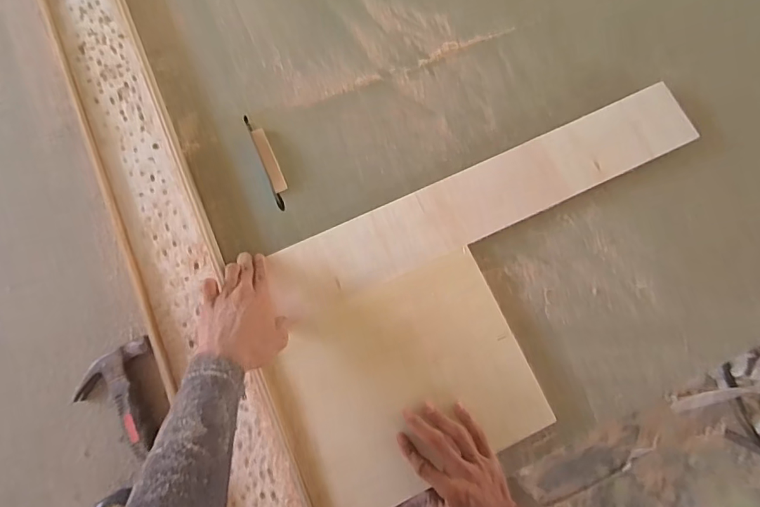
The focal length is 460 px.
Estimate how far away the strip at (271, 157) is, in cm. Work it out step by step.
Edges: (255, 128), (283, 193)
Physical span ≈ 10.4 cm
Span in pixels = √((283 − 255)² + (193 − 128)²) = 71 px
Depth = focal length × physical span / span in pixels = 460 × 10.4 / 71 = 67.4 cm
